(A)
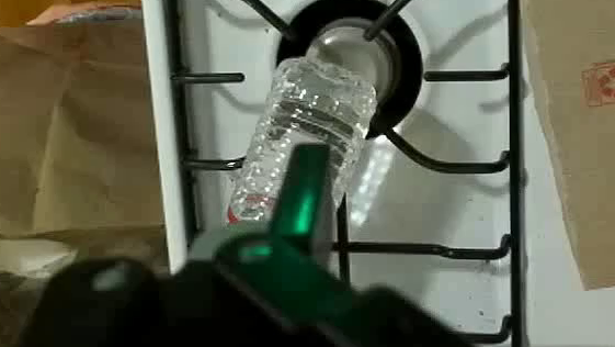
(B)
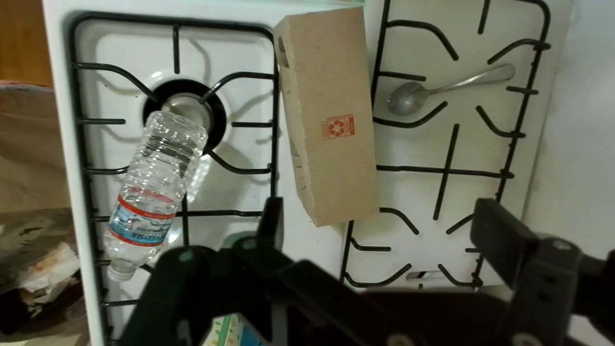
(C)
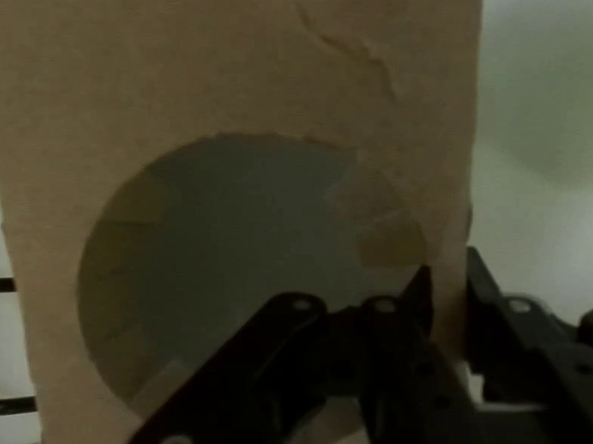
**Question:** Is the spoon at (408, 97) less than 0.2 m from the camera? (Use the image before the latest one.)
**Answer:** No.

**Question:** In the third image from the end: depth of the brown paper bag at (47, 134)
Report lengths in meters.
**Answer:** Approx. 1.001 m.

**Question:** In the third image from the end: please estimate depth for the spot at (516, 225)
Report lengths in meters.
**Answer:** Approx. 0.518 m.

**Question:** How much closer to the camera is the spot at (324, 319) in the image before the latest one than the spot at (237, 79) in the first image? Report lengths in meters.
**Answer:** 0.461 m.

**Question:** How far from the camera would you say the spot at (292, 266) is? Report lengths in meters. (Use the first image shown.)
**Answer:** Approx. 0.116 m.

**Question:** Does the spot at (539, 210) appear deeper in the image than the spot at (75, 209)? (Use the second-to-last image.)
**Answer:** Yes.

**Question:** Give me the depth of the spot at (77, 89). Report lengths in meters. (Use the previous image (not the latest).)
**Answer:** Approx. 0.399 m.

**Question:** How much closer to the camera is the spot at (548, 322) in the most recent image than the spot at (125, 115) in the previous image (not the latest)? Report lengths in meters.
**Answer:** 0.298 m.

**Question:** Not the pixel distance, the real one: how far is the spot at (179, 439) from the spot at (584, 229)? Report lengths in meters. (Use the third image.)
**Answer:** Approx. 0.295 m.

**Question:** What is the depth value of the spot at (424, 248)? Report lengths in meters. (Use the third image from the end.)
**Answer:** Approx. 0.537 m.

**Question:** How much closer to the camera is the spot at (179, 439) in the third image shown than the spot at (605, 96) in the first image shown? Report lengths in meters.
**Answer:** 0.289 m.

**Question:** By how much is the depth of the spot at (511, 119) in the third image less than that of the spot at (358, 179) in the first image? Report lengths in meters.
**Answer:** 0.198 m.

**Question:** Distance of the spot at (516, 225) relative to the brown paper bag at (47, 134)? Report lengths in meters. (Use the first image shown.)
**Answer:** Approx. 0.661 m.

